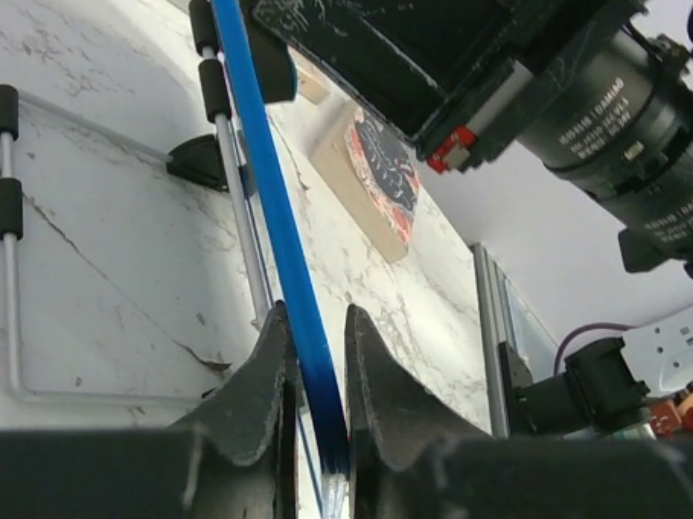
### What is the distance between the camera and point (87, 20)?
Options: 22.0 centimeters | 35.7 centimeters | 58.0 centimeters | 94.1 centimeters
35.7 centimeters

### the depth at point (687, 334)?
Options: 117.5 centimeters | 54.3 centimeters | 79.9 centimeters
54.3 centimeters

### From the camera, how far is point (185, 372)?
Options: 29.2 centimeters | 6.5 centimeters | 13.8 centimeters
29.2 centimeters

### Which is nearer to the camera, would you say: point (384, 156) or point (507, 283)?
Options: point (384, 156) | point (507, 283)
point (384, 156)

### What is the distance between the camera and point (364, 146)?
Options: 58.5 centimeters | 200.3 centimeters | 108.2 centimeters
58.5 centimeters

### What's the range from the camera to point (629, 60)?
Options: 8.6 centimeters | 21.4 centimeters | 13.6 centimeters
21.4 centimeters

